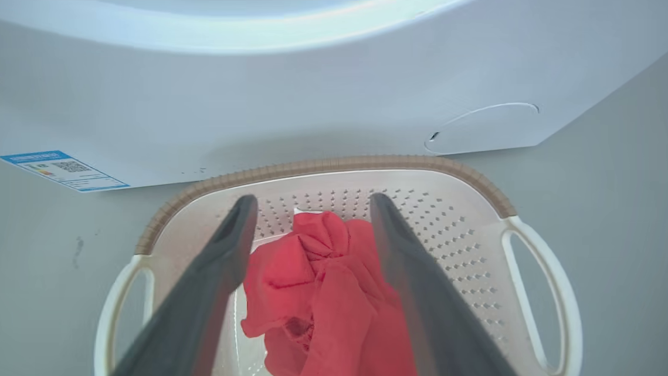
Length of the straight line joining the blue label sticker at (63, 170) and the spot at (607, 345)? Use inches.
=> 25.4 inches
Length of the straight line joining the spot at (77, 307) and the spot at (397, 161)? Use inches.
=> 16.9 inches
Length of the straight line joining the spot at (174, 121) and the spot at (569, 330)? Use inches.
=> 12.7 inches
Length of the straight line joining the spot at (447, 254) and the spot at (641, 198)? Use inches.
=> 12.7 inches
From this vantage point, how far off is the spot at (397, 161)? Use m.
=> 0.241 metres
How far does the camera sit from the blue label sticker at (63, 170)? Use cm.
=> 29.5 centimetres
